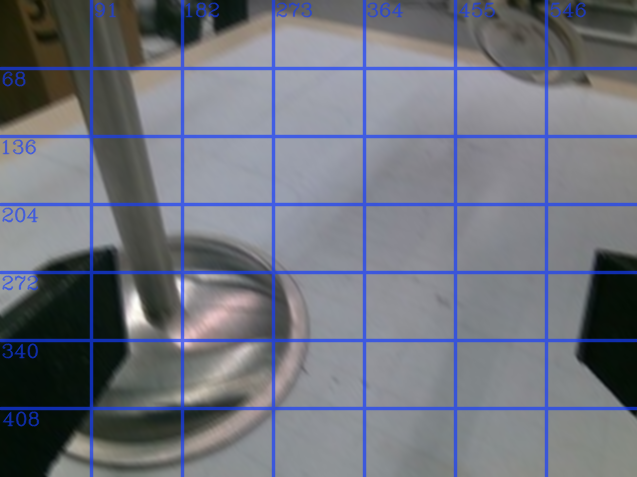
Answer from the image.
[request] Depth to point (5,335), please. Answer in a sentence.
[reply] The distance from the camera to point (5,335) comes out to 0.062 meters.
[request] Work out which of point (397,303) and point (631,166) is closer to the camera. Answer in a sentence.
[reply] Measured from the camera, the closer of point (397,303) and point (631,166) is point (397,303).
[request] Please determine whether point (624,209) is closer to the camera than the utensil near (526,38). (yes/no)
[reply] no
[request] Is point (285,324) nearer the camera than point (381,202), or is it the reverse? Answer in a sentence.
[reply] Looking at point (285,324) and point (381,202), the camera sits closer to point (285,324).
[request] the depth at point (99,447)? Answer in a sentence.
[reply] In this image, the depth of point (99,447) is roughly 0.195 meters.
